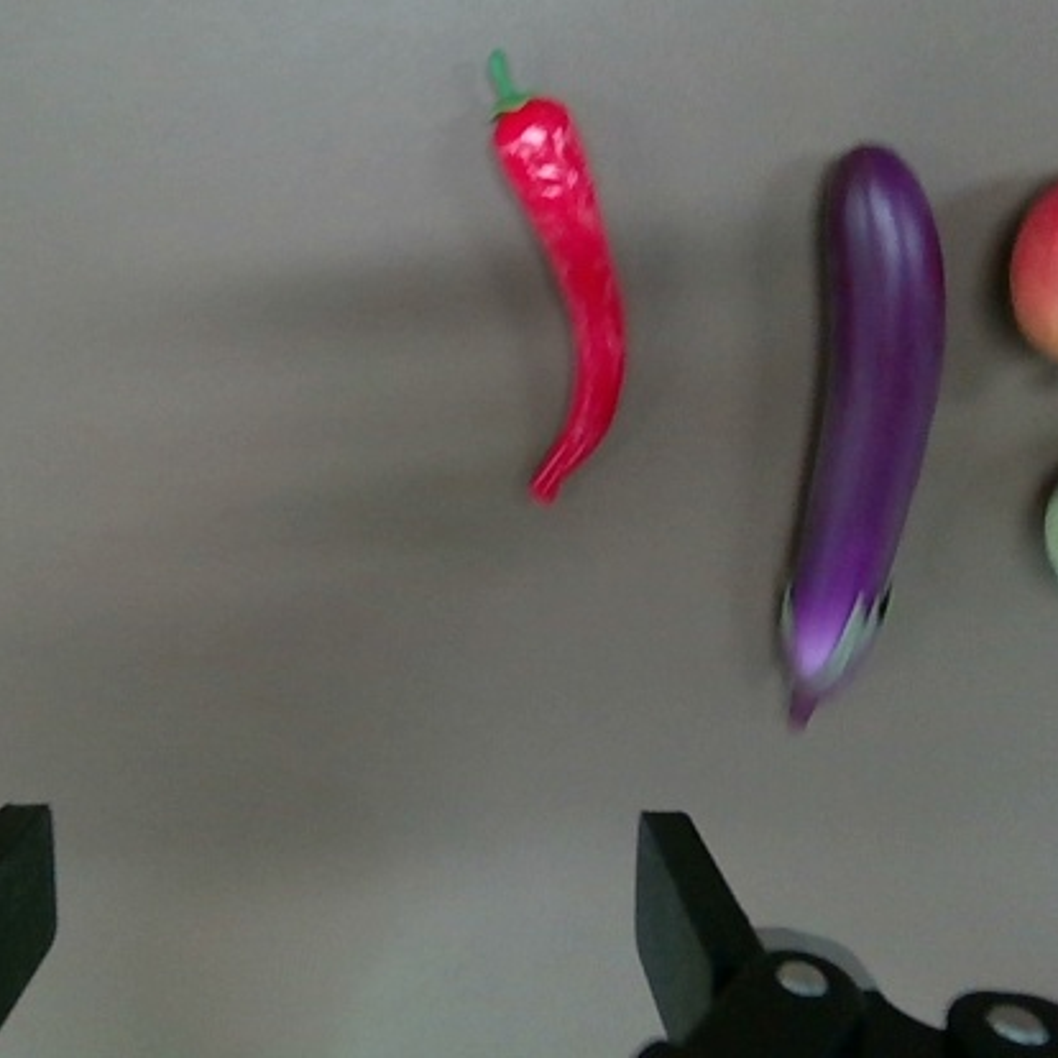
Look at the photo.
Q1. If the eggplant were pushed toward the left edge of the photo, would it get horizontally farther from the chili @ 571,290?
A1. no

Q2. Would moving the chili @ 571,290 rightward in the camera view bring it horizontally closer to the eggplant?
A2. yes

